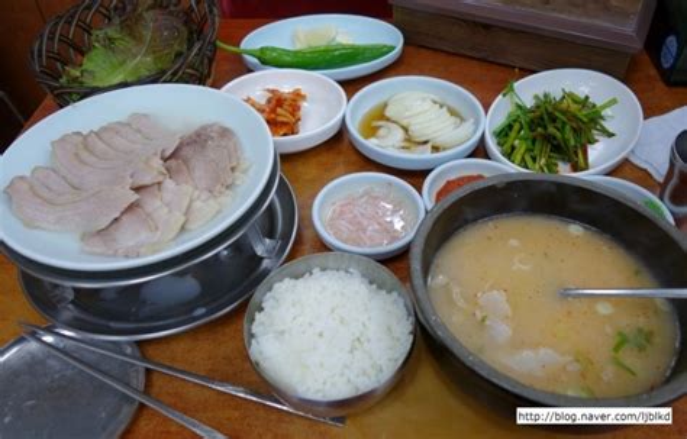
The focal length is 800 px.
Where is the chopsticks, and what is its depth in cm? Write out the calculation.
Location: (164, 371)
Edge pixels: (25, 336), (344, 423)
Size in pixels = √((344 - 25)² + (423 - 336)²) = 331 px
True size ≈ 18.8 cm
Distance = focal length × true size / size in pixels = 800 × 18.8 / 331 = 45.4 cm
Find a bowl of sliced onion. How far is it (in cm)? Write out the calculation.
Location: (415, 122)
Edge pixels: (345, 120), (484, 123)
Size in pixels = √((484 - 345)² + (123 - 120)²) = 139 px
True size ≈ 10.7 cm
Distance = focal length × true size / size in pixels = 800 × 10.7 / 139 = 61.6 cm
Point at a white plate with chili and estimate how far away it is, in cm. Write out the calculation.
Location: (342, 28)
Edge pixels: (242, 39), (402, 42)
Size in pixels = √((402 - 242)² + (42 - 39)²) = 160 px
True size ≈ 14.3 cm
Distance = focal length × true size / size in pixels = 800 × 14.3 / 160 = 71.5 cm
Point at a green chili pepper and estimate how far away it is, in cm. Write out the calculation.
Location: (315, 55)
Edge pixels: (219, 47), (394, 47)
Size in pixels = 394 - 219 = 175 px
True size ≈ 14.8 cm
Distance = focal length × true size / size in pixels = 800 × 14.8 / 175 = 67.7 cm
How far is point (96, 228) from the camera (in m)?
0.490
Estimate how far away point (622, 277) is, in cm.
44.6
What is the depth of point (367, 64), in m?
0.671
